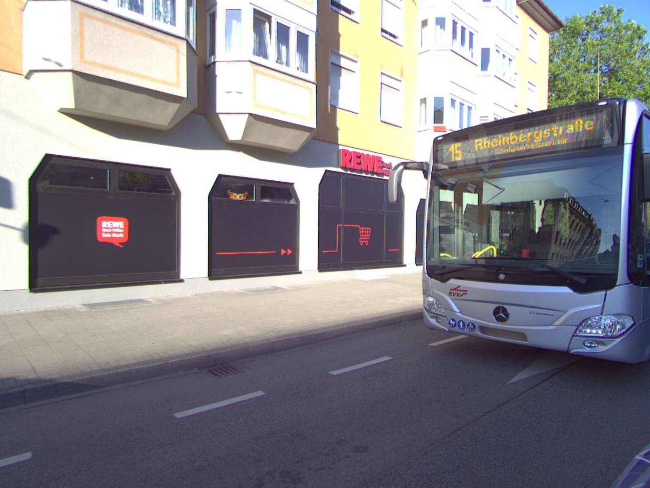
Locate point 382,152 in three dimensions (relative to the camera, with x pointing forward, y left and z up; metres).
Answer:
(14.73, -1.94, 2.98)

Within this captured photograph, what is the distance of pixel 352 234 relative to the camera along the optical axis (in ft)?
45.2

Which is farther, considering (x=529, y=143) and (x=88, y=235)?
(x=88, y=235)

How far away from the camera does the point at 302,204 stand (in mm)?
12201

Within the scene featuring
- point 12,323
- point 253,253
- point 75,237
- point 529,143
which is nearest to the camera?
point 529,143

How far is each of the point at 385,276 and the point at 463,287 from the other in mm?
8367

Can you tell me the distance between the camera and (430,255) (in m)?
6.03

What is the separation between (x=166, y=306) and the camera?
8.09 metres

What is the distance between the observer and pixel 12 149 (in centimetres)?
729

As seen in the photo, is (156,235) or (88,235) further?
(156,235)

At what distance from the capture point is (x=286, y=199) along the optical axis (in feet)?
41.0

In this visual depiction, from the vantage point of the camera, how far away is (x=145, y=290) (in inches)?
356

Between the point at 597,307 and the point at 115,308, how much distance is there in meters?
7.40

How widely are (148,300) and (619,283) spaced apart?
7.71 meters

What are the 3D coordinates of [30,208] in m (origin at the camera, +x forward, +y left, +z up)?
(7.54, 5.35, 0.62)

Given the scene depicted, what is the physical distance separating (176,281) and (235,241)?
6.11 feet

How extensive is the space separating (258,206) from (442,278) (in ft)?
21.2

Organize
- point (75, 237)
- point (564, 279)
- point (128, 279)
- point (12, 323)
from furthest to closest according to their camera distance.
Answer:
1. point (128, 279)
2. point (75, 237)
3. point (12, 323)
4. point (564, 279)

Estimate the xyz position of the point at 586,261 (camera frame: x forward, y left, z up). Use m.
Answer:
(4.64, -2.73, -0.17)

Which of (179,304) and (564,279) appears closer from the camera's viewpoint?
(564,279)

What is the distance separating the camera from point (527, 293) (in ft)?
16.1

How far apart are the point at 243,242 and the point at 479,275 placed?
6755 millimetres

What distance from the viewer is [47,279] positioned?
25.5 ft
